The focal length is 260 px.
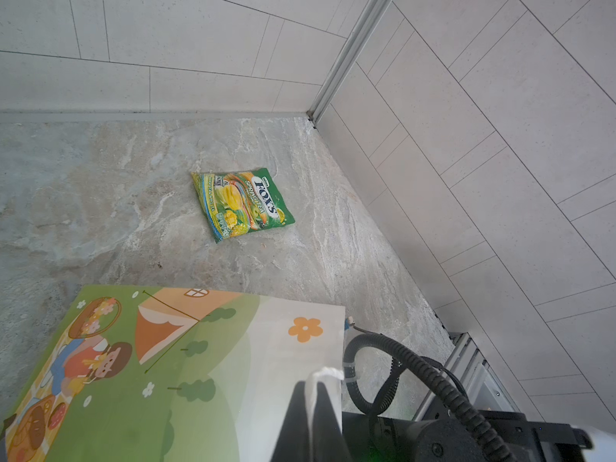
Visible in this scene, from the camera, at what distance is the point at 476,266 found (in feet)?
1.936

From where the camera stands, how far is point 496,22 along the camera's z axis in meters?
0.469

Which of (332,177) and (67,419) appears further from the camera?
(332,177)

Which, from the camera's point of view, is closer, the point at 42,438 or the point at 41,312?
the point at 42,438

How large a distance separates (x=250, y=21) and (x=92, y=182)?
0.370 meters

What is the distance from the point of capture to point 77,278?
32.3 cm

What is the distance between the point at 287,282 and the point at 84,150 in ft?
1.220

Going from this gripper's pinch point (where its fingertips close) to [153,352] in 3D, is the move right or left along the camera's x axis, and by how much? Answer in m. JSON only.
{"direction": "left", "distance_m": 0.110}

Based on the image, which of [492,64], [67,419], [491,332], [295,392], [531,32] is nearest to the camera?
[295,392]

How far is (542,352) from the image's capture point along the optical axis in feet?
1.777

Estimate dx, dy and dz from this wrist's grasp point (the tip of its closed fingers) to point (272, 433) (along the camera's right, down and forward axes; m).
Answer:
(-0.018, 0.044, 0.037)

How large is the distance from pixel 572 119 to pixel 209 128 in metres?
0.654

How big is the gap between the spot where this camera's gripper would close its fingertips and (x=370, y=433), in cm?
16.2

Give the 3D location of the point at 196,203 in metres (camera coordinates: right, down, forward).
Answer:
(-0.194, -0.044, 0.452)

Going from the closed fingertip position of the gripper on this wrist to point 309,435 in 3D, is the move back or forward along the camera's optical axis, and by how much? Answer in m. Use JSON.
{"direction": "back", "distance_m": 0.027}

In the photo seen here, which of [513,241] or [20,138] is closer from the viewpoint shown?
[20,138]

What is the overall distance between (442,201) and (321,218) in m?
0.288

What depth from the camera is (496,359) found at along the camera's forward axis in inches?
23.95

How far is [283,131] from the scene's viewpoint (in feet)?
2.175

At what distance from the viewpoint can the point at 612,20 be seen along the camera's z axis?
38.5 centimetres

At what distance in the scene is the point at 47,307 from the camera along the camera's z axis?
29.7 cm

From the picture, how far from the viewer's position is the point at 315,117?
771mm

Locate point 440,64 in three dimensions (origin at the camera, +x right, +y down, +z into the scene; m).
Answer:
(0.272, -0.318, 0.542)

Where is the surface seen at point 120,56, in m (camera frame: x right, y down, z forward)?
(-0.293, -0.256, 0.415)

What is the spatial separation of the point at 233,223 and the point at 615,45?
2.074ft

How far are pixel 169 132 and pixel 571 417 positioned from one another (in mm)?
987

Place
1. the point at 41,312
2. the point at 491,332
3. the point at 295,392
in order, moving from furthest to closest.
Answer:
the point at 491,332 > the point at 41,312 > the point at 295,392
